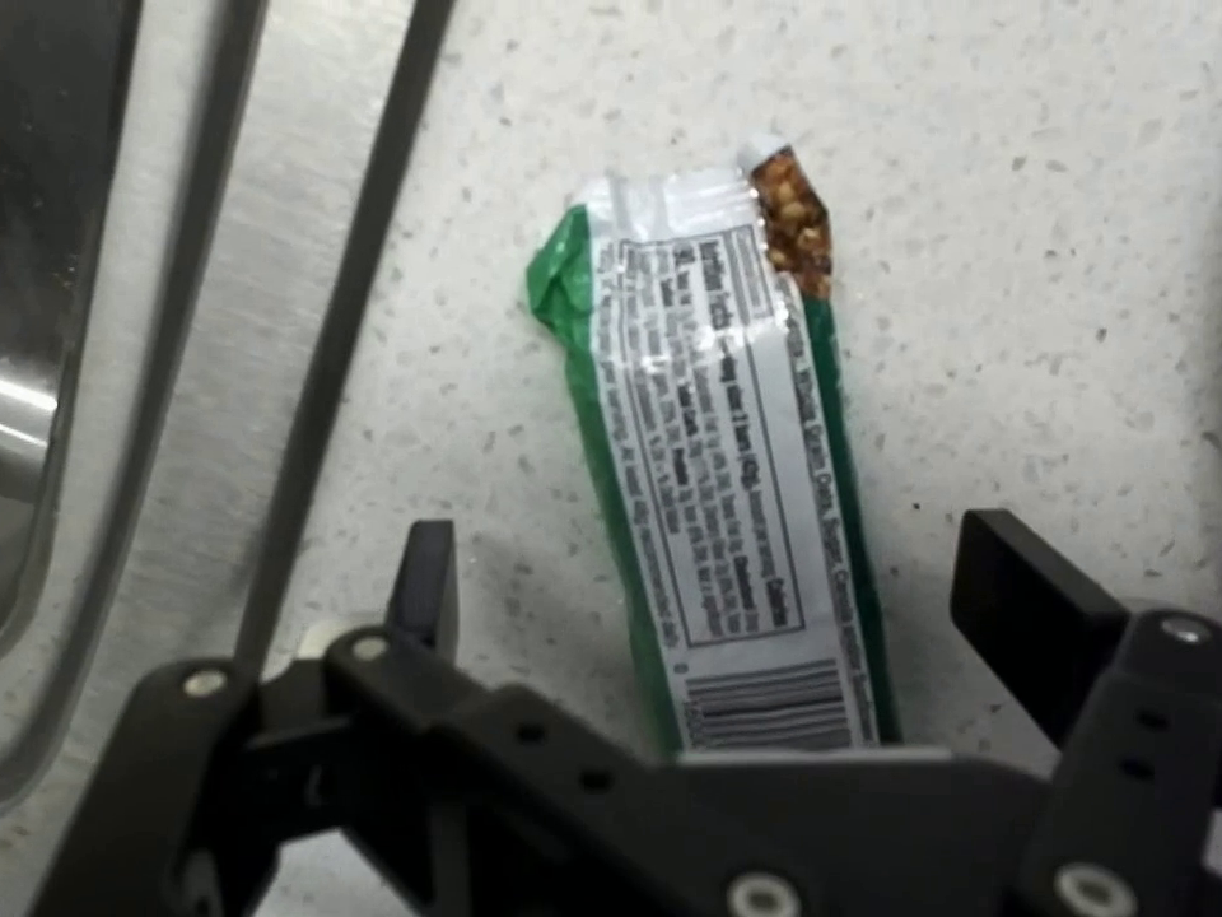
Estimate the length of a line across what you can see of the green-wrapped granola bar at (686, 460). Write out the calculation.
Real span ≈ 4.0 cm
Opposite edges: (591, 473), (845, 439)
Span in the image = √((845 − 591)² + (473 − 439)²) = 256 px
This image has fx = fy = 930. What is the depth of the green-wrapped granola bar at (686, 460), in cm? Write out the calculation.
Depth = focal length × real span / span in the image = 930 × 4.0 / 256 = 14.5 cm
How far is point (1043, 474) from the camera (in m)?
0.165
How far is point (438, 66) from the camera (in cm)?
15.2
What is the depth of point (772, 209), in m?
0.144
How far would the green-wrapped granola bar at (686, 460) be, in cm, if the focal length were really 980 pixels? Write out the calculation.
Depth = focal length × real span / span in the image = 980 × 4.0 / 256 = 15.3 cm
